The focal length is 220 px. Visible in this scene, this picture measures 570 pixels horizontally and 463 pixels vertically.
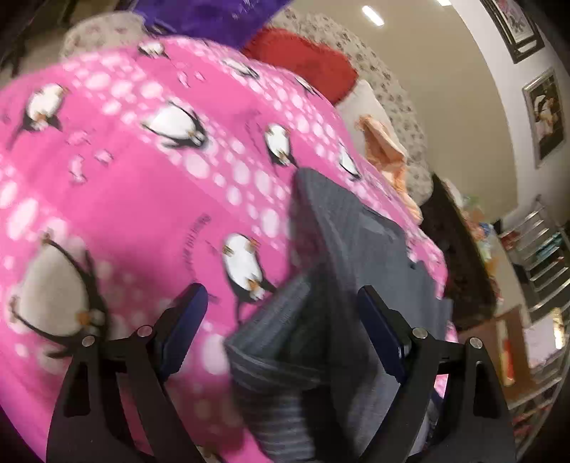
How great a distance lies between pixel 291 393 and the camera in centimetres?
9.4

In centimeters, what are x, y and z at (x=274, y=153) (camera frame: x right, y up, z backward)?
(-0.7, 7.7, -20.6)

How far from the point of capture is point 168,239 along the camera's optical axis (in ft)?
0.357

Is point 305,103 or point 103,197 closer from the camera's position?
point 103,197

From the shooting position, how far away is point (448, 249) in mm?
938

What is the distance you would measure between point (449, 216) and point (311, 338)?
132.2 cm

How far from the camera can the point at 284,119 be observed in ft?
0.727

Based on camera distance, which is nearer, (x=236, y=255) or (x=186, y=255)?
(x=186, y=255)

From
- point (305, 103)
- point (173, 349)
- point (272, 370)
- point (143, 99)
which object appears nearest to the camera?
point (173, 349)

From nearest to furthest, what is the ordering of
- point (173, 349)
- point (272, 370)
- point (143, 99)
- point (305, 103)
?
point (173, 349) < point (272, 370) < point (143, 99) < point (305, 103)

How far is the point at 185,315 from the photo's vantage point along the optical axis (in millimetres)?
80

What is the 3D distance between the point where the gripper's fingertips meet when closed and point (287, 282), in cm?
3.5

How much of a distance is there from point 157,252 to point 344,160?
0.240m

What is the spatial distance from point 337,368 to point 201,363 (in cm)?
7.3

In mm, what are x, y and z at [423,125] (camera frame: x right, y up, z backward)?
(748, 560, -881)

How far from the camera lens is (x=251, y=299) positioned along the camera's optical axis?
13.6cm

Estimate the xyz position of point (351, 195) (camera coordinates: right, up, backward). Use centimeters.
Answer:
(7.2, 3.7, -21.6)

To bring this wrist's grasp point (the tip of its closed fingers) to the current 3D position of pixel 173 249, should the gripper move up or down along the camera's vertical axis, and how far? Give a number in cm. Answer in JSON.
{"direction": "up", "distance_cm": 2.5}

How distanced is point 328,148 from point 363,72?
735 millimetres

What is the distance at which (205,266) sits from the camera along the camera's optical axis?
12.1 centimetres

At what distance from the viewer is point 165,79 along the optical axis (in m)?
0.141

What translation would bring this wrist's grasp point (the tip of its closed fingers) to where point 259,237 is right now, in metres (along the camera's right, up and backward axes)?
(-0.016, 0.030, -0.030)

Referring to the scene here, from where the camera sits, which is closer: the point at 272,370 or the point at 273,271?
the point at 272,370

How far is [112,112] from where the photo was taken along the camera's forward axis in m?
0.099

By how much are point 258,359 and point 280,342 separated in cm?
2.0

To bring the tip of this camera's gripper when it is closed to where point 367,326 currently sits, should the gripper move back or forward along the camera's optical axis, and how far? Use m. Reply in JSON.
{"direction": "back", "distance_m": 0.037}

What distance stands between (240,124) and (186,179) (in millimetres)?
89
